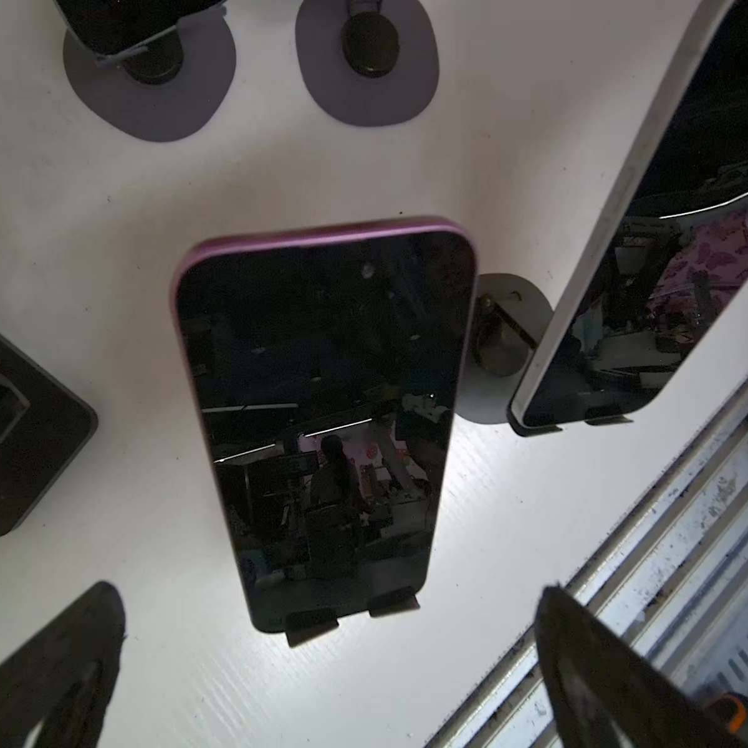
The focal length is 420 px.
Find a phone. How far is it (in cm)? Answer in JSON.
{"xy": [320, 320], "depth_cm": 9.8}
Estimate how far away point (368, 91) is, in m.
0.238
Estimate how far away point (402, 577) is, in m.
0.163
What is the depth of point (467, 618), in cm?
23.7
